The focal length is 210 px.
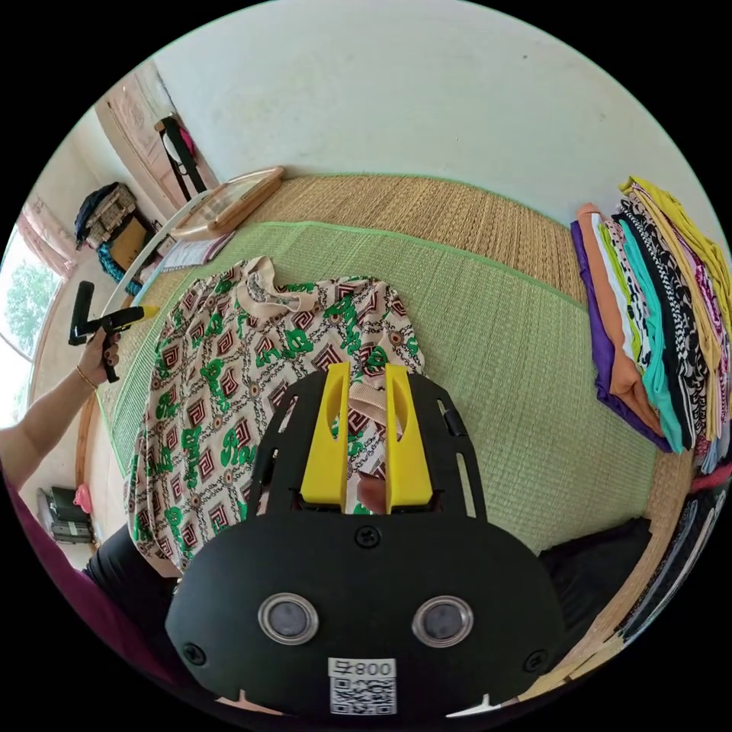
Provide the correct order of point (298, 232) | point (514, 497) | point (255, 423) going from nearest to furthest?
1. point (514, 497)
2. point (255, 423)
3. point (298, 232)

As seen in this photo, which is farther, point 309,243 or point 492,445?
point 309,243

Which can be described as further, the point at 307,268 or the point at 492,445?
the point at 307,268

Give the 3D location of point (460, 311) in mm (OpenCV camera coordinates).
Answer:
(129, -83, 274)

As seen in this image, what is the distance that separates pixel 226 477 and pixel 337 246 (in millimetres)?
419

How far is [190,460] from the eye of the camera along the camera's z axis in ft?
0.835

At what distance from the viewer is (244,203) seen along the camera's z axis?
422 millimetres

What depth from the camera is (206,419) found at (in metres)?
0.280

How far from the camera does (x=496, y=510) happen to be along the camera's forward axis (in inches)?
7.32

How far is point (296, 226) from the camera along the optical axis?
15.37 inches

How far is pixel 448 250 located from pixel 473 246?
2.02 inches

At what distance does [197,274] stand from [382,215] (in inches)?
19.11

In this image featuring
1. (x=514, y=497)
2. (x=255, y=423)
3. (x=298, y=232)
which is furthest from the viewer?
(x=298, y=232)

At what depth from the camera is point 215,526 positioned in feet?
0.705

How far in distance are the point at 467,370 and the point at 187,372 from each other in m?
0.460

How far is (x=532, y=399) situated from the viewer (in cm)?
22.0

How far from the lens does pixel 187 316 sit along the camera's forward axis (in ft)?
1.146

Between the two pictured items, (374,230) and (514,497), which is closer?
(514,497)

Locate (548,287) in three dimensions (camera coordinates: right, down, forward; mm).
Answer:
(297, -137, 260)

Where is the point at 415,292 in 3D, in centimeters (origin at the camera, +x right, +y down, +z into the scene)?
(6.9, -11.4, 29.4)

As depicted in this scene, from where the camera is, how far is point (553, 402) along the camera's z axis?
0.692ft

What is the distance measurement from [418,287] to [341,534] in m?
0.312

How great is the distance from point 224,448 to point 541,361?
1.511ft
